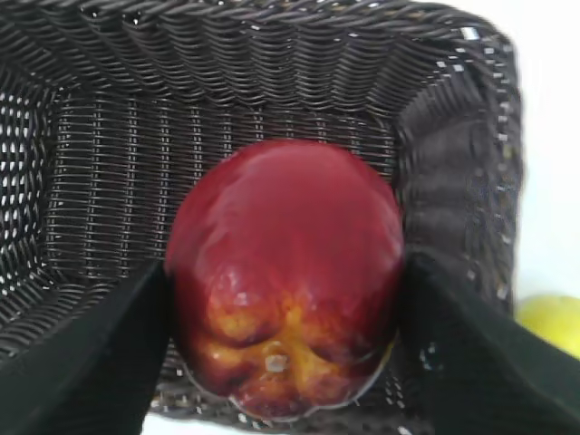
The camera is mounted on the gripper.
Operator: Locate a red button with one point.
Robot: I'd need a view that shows the red button, and this one doesn't.
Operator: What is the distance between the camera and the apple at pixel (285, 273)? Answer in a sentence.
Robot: As far as I can tell, the apple at pixel (285, 273) is 94 millimeters from the camera.
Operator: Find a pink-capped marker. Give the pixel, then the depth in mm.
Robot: This photo doesn't show any pink-capped marker.
